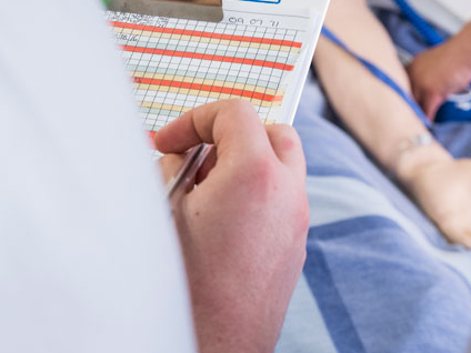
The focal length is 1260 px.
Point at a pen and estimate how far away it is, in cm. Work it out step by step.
Position in the image: (188, 168)
Opposite edges: (167, 198), (207, 143)
Size in pixels = sqrt((207 - 167)^2 + (198 - 143)^2) = 68 px
Physical size: about 4.8 cm
Distance from the camera = focal length * physical size / size in pixels = 1260 * 4.8 / 68 = 88.9 cm
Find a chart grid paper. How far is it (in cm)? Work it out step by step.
Position in the image: (204, 62)
Opposite edges: (124, 62), (293, 62)
Size in pixels = 293 - 124 = 169 px
Physical size: about 13.2 cm
Distance from the camera = focal length * physical size / size in pixels = 1260 * 13.2 / 169 = 98.4 cm
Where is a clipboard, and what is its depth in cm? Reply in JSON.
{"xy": [197, 39], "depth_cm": 100.5}
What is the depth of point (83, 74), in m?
0.620
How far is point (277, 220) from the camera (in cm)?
82.3
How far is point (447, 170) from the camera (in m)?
1.416
